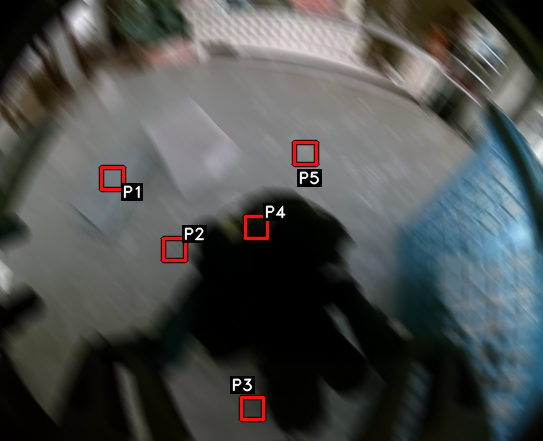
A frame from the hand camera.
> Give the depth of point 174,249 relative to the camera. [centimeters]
14.1
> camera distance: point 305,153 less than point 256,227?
Nope.
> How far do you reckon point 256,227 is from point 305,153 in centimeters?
12.1
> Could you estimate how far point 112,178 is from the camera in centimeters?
15.3
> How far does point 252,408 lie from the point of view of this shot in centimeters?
10.3
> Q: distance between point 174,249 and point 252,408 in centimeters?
12.9
